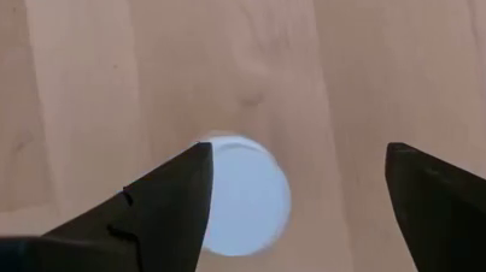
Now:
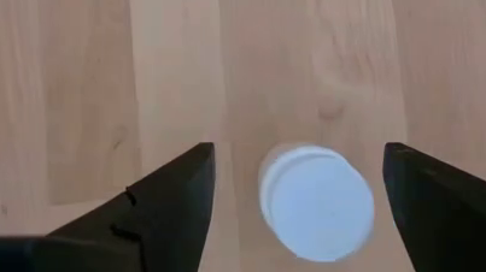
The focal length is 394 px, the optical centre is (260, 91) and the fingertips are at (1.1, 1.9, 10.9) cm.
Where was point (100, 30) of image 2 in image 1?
out of view
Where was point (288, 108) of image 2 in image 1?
[207, 98]
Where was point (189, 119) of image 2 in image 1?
[101, 116]
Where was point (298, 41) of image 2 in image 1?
[214, 27]
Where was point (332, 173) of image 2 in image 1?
[248, 162]
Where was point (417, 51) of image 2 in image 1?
[335, 34]
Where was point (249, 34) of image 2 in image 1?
[161, 21]
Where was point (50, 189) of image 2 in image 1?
out of view
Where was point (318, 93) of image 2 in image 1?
[238, 81]
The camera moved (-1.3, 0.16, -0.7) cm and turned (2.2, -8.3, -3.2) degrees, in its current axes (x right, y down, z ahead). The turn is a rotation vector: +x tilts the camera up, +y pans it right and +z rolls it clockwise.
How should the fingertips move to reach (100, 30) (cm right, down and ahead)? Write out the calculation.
Match in image 1: out of view, so can't triangulate
Estimated depth: about 20.5 cm
Right of the camera = (x - centre x) * depth / focal length = (100 - 260) * 20.5 / 394 = -8.3 cm
Down from the camera = (y - centre y) * depth / focal length = (30 - 91) * 20.5 / 394 = -3.2 cm
Offset = (right, down, depth) - fingertips = (-8.3, -3.2, 20.5) - (1.1, 1.9, 10.9) = (-9.4, -5.1, 9.6) cm
Between the fingers? no
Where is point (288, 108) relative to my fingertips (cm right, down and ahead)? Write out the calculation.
Match in image 1: (207, 98)
Lens distortion: small
Corrected for the turn = (207, 98) rotated by (-2.2, 8.3, 3.2) degrees = (264, 112)
Disparity in x = 264 - 288 = -24 px
Pixels from centre = 264 - 260 = 4 px
Depth = (focal length * move right - pixels from centre * move ahead) / disparity = (394 * (-1.3) - 4 * (-0.7)) / (-24) = (-512.2 - (-2.8)) / (-24) = -509.4 / (-24) = 21.2 cm
Right of the camera = (x - centre x) * depth / focal length = (288 - 260) * 21.2 / 394 = 1.5 cm
Down from the camera = (y - centre y) * depth / focal length = (108 - 91) * 21.2 / 394 = 0.9 cm
Offset = (right, down, depth) - fingertips = (1.5, 0.9, 21.2) - (1.1, 1.9, 10.9) = (0.4, -1.0, 10.3) cm
Between the fingers? no
